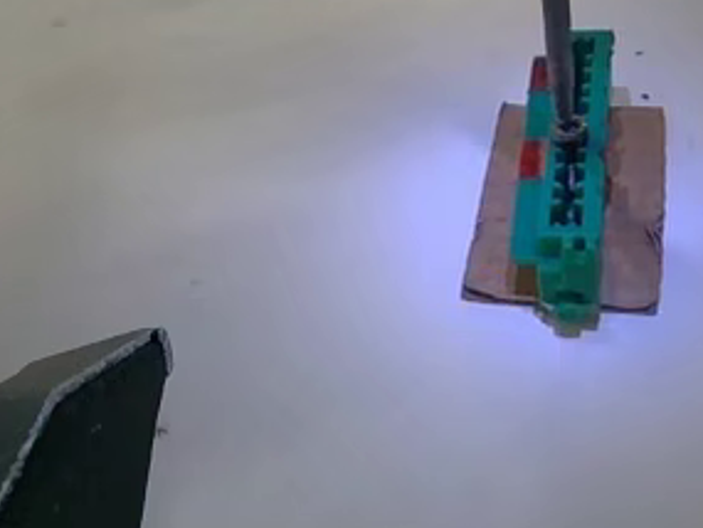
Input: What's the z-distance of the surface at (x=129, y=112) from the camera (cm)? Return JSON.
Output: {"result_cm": 19.1}
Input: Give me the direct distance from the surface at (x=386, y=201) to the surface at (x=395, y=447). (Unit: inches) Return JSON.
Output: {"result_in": 1.9}
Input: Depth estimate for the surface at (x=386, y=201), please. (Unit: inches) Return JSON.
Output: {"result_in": 6.3}
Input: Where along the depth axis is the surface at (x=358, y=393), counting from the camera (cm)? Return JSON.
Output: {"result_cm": 13.5}
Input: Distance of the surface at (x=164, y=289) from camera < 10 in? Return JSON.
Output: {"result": true}
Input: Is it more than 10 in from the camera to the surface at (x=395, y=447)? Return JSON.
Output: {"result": false}
